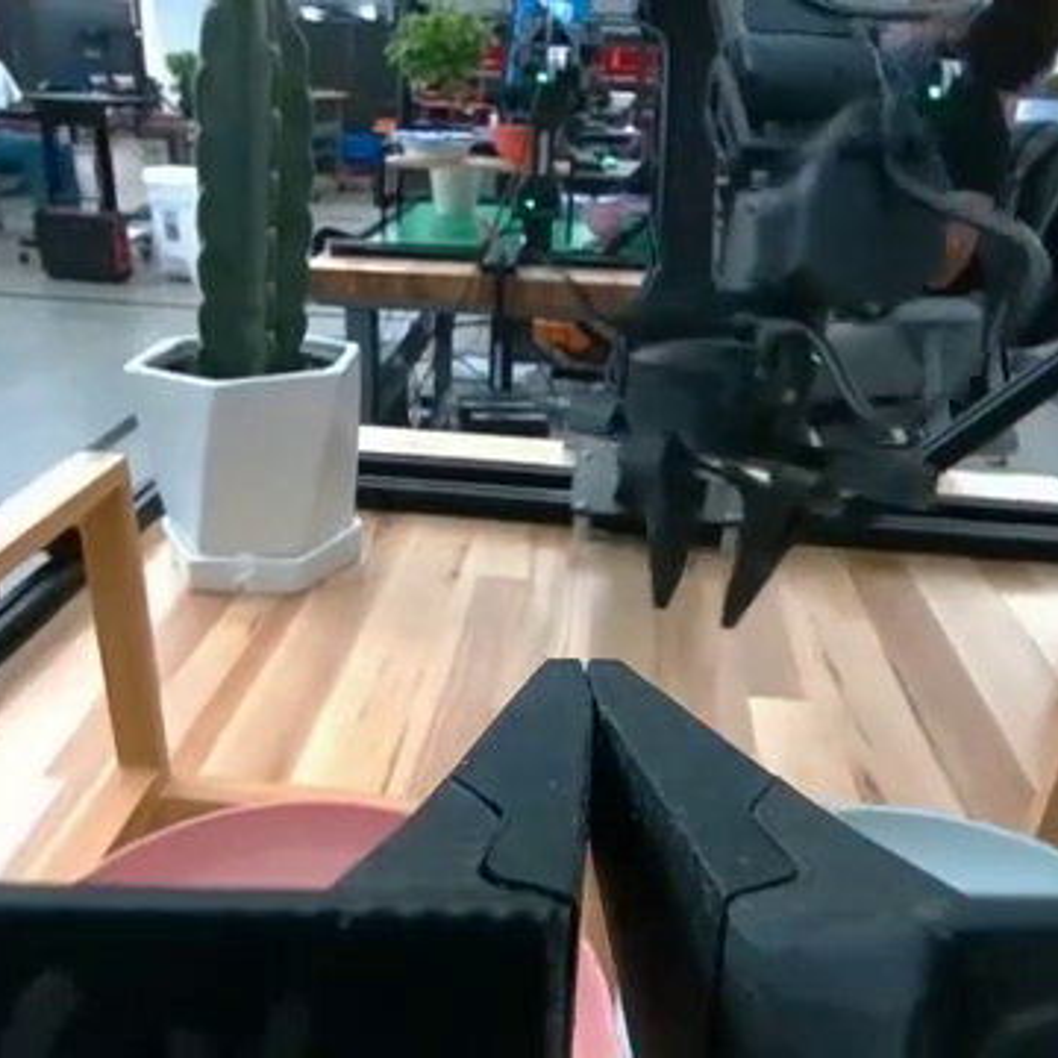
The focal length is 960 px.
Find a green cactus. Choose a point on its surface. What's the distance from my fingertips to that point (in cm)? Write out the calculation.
Where the fingertips would meet: pixel (595, 703), depth ~ 11.0 cm
Green cactus: pixel (254, 72), depth ~ 51.0 cm
Ahead = object depth - fingertip depth = 51.0 - 11.0 = 40.0 cm
Right of the fingertips ~ -14.6 cm
Down from the fingertips ~ -26.9 cm
Straight-line distance = sqrt(ahead**2 + right**2 + down**2) = sqrt(40.0**2 + (-14.6)**2 + (-26.9)**2) = 50.4 cm
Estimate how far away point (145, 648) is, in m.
0.391
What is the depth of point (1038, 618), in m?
0.608
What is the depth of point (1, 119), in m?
4.419
